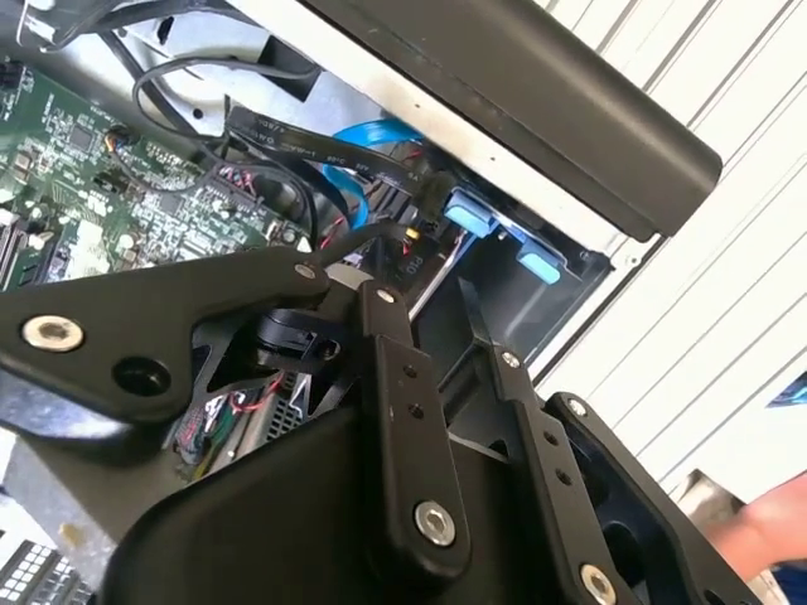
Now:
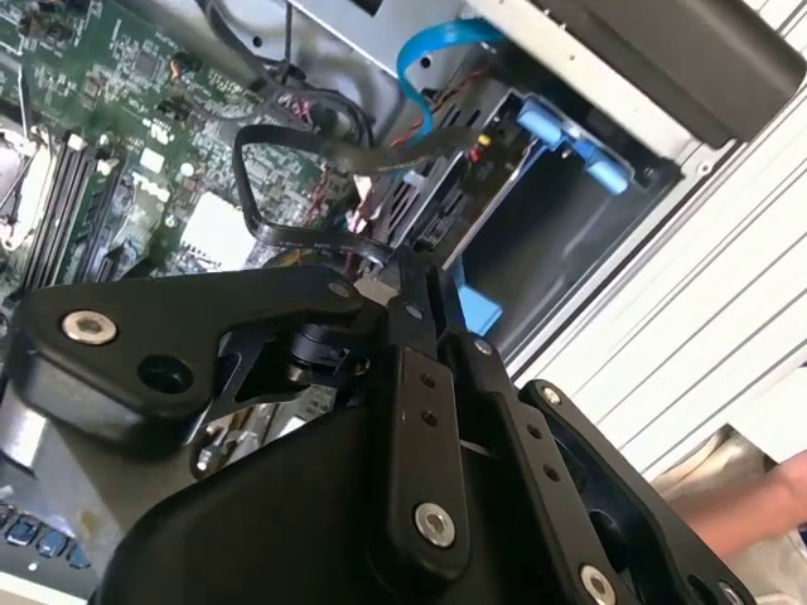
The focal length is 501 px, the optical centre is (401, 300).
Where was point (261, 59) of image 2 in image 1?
[199, 137]
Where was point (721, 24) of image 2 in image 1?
[637, 126]
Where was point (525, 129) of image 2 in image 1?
[453, 221]
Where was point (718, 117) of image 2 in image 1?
[641, 213]
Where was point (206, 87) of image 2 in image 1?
[144, 159]
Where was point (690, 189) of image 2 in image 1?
[621, 280]
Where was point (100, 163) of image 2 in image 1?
[31, 237]
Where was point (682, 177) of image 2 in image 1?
[613, 268]
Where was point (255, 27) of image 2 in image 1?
[195, 99]
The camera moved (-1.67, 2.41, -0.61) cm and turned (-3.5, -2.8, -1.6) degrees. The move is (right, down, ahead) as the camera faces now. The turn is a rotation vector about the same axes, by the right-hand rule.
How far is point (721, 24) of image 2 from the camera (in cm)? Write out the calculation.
In image 1: (637, 126)
Lens distortion: small
Corrected for the turn = (637, 126) rotated by (3.5, 2.8, 1.6) degrees = (679, 93)
Disparity in y = 93 - 24 = 69 px
Pixels from centre = 93 - 300 = -207 px
Depth = (focal length * move down - pixels from centre * move ahead) / disparity = (501 * 2.41 - (-207) * (-0.61)) / 69 = (1207.41 - 126.27) / 69 = 1081.14 / 69 = 15.7 cm
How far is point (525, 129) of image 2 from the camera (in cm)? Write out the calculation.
In image 1: (453, 221)
Lens distortion: small
Corrected for the turn = (453, 221) rotated by (3.5, 2.8, 1.6) degrees = (481, 191)
Disparity in y = 191 - 129 = 62 px
Pixels from centre = 191 - 300 = -109 px
Depth = (focal length * move down - pixels from centre * move ahead) / disparity = (501 * 2.41 - (-109) * (-0.61)) / 62 = (1207.41 - 66.49) / 62 = 1140.92 / 62 = 18.4 cm
